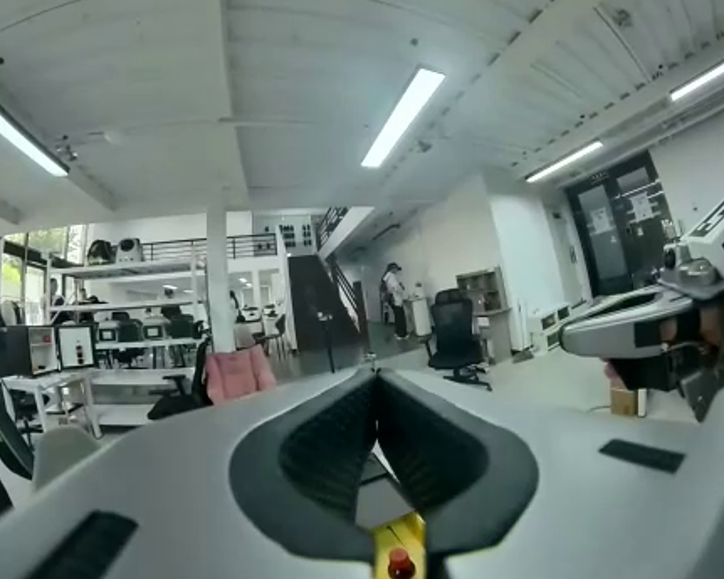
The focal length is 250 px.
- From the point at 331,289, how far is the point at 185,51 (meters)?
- 5.25 meters
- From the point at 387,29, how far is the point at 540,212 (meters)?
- 3.91 meters
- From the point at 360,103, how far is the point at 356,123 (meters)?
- 0.28 meters
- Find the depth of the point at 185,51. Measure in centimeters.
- 101 centimeters
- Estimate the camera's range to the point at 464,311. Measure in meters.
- 2.82 meters
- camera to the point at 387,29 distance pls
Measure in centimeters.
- 111 centimeters
